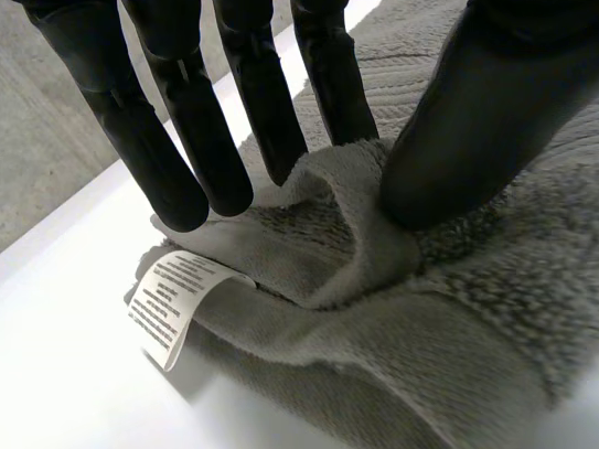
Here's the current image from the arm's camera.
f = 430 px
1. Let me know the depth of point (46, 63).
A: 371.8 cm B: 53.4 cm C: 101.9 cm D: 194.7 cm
B
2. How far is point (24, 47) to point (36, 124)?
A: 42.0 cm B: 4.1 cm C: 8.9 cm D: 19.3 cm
C
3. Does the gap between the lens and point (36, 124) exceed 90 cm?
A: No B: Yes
A
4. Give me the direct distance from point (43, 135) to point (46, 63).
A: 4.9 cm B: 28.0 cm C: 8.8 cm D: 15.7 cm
C
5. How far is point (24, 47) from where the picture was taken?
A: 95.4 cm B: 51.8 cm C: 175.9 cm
B
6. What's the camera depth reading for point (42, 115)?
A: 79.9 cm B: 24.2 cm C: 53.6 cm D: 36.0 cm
C
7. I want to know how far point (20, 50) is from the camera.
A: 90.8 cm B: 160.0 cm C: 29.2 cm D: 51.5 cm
D
